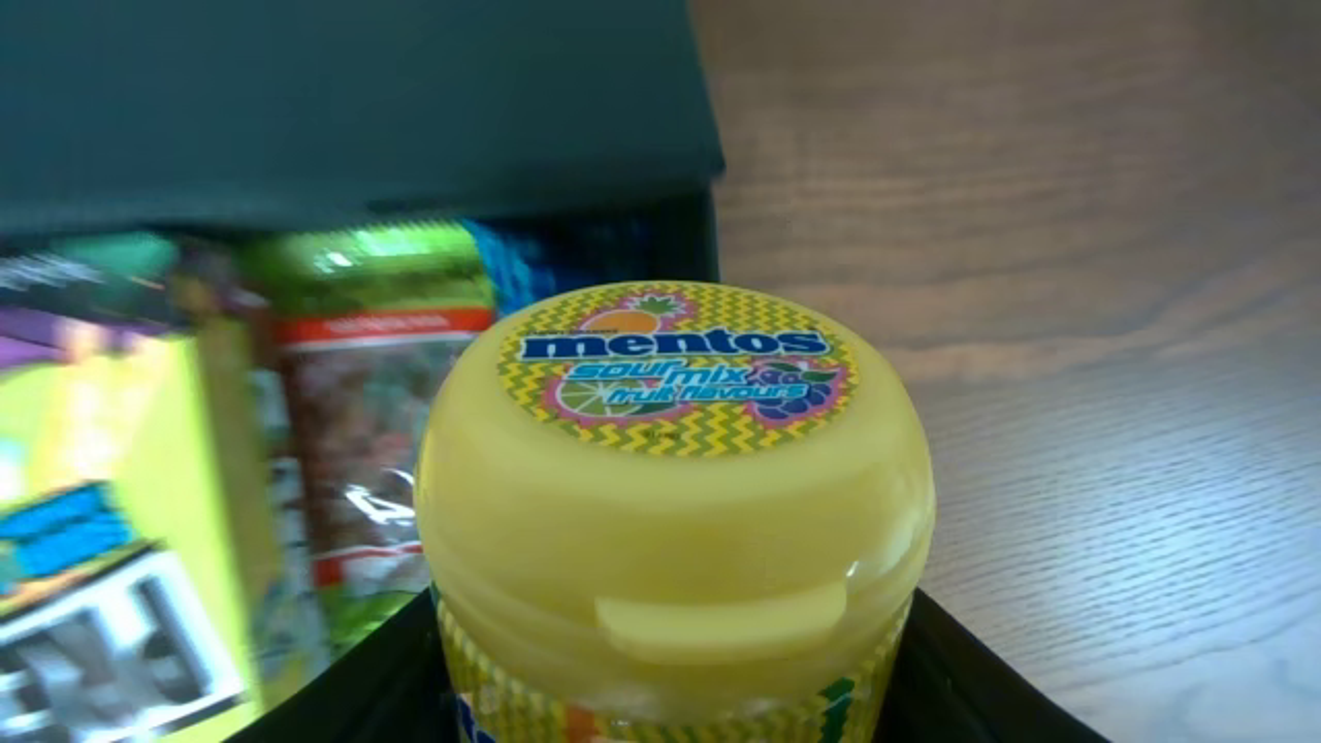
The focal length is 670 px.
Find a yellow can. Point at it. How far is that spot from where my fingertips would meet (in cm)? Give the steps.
Where the fingertips would meet: pixel (657, 609), depth ≈ 9.5 cm
Yellow can: pixel (675, 498), depth ≈ 5.9 cm
Forward = object depth - fingertip depth = 5.9 - 9.5 = -3.6 cm
Right of the fingertips ≈ 0.2 cm
Down from the fingertips ≈ -2.3 cm
Total distance = √(forward² + right² + down²) = √((-3.6)² + 0.2² + (-2.3)²) = 4.3 cm
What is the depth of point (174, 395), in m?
0.133
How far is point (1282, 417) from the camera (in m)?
0.326
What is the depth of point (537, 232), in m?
0.193
